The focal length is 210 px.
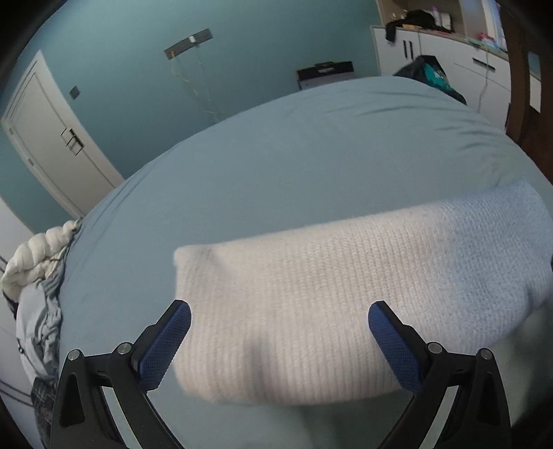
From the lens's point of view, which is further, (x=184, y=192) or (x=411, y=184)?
(x=184, y=192)

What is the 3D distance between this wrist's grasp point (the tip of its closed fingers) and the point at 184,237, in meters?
0.293

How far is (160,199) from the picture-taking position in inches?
19.20

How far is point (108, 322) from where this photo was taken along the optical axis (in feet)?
0.983

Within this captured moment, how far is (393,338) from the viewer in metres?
0.080

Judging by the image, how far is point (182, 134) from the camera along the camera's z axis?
4.978 feet

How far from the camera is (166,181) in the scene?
538mm

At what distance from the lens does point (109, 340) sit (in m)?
0.273

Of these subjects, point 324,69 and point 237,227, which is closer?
point 237,227

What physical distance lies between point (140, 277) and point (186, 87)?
1614mm

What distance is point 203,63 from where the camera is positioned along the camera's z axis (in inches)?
44.30

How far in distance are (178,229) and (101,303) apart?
25.8cm

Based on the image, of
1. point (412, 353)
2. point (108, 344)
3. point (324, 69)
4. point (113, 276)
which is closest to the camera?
point (412, 353)

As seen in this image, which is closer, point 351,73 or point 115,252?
point 115,252

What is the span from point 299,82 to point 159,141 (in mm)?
1270

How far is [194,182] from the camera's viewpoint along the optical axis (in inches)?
18.65

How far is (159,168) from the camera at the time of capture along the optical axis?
0.617 m

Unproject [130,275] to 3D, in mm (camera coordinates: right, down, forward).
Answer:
(-297, 71, 353)

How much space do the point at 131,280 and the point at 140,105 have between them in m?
1.654

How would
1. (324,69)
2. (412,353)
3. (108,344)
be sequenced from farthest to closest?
(324,69), (108,344), (412,353)

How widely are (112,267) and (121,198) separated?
1.149 feet

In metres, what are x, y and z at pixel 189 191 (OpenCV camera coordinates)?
(-0.205, -0.113, 0.457)

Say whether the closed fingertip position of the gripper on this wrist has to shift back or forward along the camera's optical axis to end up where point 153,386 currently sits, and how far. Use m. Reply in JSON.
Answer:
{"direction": "back", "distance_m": 0.070}

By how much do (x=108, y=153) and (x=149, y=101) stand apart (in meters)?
0.618

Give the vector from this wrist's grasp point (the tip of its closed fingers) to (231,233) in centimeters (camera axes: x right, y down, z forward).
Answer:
(-7.4, -4.5, 20.5)

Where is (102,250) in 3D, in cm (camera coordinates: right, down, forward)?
(-50.2, 2.9, 45.8)

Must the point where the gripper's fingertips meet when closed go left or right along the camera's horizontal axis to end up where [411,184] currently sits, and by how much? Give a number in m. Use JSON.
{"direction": "right", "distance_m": 0.215}
